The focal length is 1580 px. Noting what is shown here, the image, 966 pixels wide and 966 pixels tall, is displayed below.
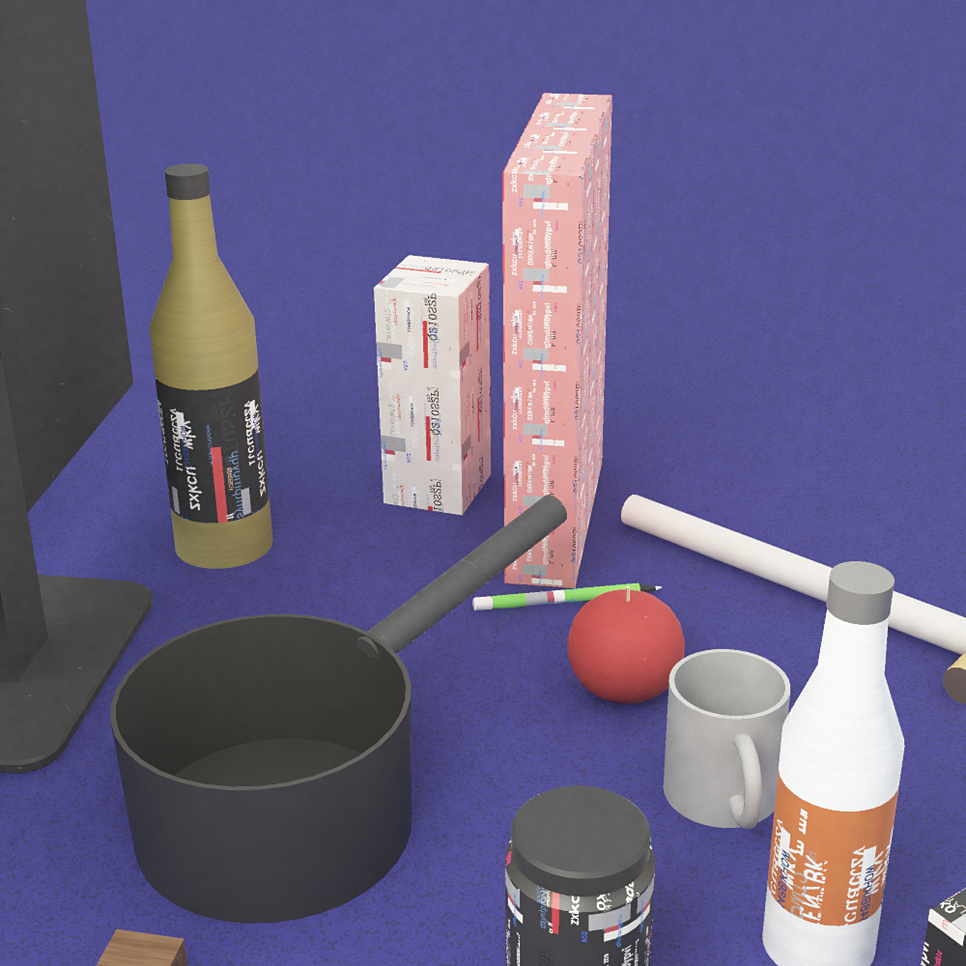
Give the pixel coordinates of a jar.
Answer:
(579, 881)

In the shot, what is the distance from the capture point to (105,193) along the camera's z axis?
123.8cm

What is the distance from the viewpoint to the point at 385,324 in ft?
4.006

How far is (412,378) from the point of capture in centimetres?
123.5

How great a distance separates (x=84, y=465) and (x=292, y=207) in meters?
0.707

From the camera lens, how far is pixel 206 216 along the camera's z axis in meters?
1.110

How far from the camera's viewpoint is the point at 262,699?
100.1 cm

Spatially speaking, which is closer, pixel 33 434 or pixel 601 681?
pixel 601 681

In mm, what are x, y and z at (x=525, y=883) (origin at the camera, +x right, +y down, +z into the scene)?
(21, 192, 760)

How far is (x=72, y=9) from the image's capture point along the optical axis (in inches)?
45.46

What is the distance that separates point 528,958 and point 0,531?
463 millimetres

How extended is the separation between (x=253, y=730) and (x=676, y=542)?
1.255ft

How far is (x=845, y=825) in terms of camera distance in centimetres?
78.2

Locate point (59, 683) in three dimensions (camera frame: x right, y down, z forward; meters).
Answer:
(-0.284, 0.134, 1.062)

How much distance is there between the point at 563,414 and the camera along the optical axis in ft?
3.653

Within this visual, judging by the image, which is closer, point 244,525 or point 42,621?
point 42,621

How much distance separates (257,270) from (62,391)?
633 mm

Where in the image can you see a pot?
(281,731)
